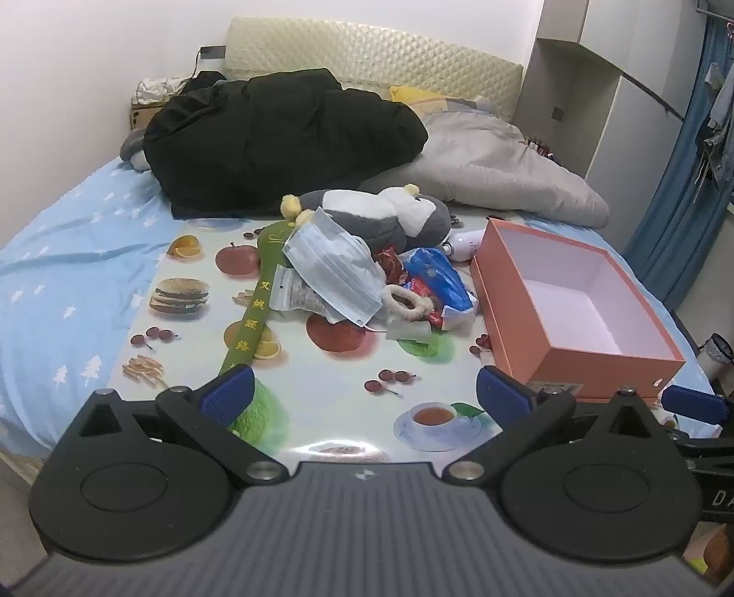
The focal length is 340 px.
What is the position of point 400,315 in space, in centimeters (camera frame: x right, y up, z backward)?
(4.9, -3.9, -50.1)

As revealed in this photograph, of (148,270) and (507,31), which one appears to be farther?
(507,31)

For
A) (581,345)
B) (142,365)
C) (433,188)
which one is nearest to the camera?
(142,365)

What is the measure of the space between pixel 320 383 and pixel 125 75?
1.919 meters

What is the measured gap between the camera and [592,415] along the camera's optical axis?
77mm

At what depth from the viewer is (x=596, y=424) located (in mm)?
69

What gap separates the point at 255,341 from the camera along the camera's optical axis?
418 millimetres

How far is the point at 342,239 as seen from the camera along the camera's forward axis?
50.2cm

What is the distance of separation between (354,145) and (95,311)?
0.599 metres

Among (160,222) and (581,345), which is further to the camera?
(160,222)

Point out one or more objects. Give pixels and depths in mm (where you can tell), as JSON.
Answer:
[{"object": "food-print mat", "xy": [321, 381], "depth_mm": 414}, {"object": "black coat", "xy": [275, 133], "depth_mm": 679}, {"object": "light-blue face mask", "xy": [333, 267], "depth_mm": 491}, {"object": "grey duvet", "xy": [496, 170], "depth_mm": 869}, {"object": "cream fluffy ring", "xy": [406, 301]}, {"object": "blue plastic bag", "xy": [441, 280], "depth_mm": 534}]

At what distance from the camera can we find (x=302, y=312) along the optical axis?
20.06 inches

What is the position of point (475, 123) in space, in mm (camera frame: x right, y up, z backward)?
(493, 748, -1374)

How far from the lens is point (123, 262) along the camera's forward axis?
50.6 cm

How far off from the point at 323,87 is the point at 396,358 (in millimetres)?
734

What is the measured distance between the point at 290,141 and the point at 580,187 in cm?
102.8

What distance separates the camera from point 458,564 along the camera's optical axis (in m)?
0.037

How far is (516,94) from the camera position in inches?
70.68
